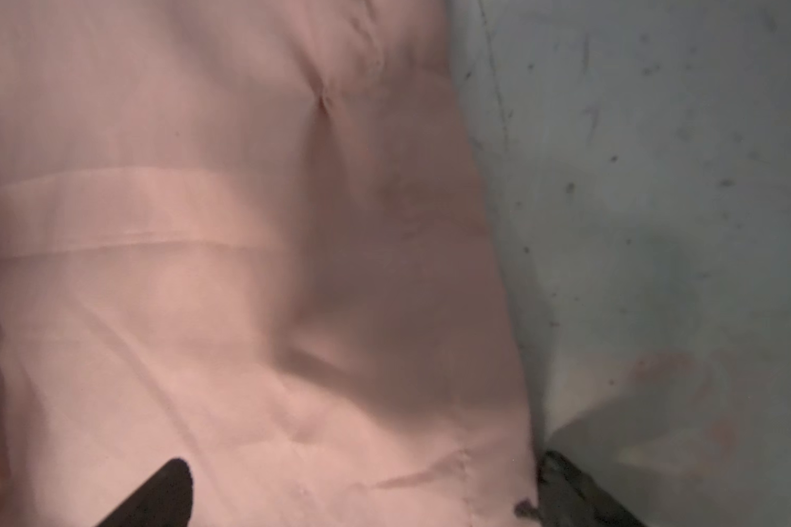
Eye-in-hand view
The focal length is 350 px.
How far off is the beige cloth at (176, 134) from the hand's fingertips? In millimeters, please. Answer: The straight-line distance between the gripper tips and the beige cloth is 104 millimeters.
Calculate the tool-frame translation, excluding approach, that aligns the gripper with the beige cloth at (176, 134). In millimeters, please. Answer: In the tool frame, pointing the fingers straight at the beige cloth at (176, 134) calls for a shift of 53 millimeters to the left and 73 millimeters up.
